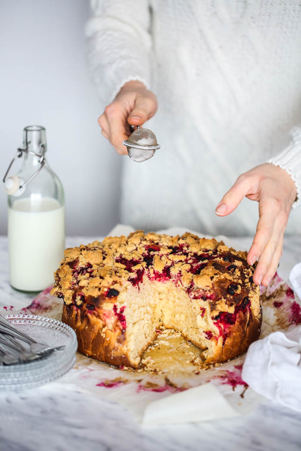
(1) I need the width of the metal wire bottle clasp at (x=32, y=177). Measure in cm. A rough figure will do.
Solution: roughly 4cm
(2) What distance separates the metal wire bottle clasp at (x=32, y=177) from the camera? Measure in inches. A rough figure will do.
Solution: roughly 34in
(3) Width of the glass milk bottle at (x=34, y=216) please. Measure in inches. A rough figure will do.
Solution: roughly 3in
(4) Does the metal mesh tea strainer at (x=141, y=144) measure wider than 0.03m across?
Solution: yes
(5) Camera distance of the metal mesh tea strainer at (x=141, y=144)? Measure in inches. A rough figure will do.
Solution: roughly 31in
